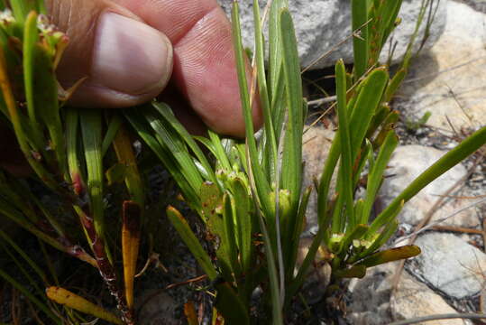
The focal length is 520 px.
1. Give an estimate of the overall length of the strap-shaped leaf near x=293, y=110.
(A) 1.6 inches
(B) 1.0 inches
(A)
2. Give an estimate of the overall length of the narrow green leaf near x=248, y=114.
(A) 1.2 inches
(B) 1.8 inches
(B)
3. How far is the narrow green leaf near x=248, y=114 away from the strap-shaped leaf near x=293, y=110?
0.4 inches
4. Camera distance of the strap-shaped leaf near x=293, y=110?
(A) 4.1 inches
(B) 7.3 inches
(A)
